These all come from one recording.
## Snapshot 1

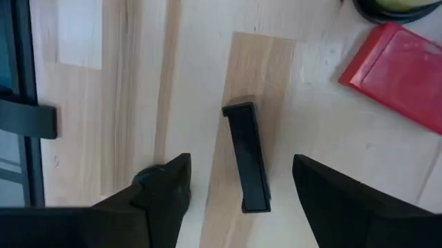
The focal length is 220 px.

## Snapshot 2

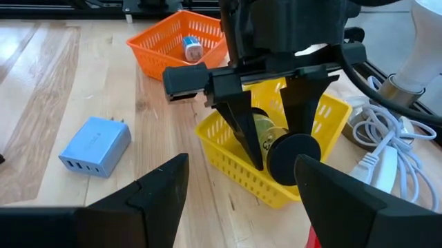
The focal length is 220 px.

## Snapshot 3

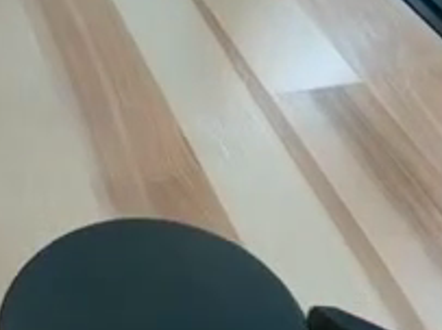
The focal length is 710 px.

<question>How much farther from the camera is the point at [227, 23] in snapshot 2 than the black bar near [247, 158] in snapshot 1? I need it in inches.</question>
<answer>2.8</answer>
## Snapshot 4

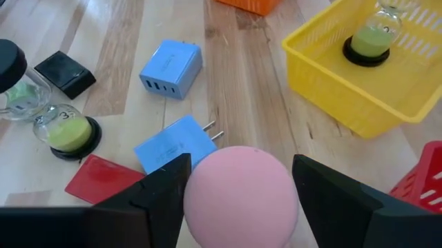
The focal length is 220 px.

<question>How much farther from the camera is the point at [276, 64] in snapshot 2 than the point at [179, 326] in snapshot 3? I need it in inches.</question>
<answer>3.2</answer>
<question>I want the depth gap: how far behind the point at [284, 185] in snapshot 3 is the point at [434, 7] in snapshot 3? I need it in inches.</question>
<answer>4.3</answer>
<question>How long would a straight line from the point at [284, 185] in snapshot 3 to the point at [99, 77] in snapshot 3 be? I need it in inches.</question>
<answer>3.6</answer>
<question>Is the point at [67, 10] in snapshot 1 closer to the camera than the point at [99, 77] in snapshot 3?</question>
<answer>yes</answer>
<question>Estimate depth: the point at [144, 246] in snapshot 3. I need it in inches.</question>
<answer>4.4</answer>
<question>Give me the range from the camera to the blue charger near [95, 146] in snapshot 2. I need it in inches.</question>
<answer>8.8</answer>
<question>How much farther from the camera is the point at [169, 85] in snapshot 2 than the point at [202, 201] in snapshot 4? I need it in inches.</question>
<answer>3.0</answer>
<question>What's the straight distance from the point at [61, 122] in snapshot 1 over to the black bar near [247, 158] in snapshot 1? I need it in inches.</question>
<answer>5.8</answer>
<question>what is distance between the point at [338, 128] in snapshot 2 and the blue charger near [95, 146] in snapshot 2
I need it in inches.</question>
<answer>9.7</answer>
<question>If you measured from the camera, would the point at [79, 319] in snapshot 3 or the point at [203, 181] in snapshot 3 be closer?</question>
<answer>point at [79, 319] in snapshot 3</answer>
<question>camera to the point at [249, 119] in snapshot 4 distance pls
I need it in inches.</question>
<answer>8.5</answer>
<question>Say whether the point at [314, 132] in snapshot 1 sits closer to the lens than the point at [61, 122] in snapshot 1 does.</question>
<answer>yes</answer>
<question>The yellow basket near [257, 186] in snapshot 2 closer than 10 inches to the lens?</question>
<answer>yes</answer>
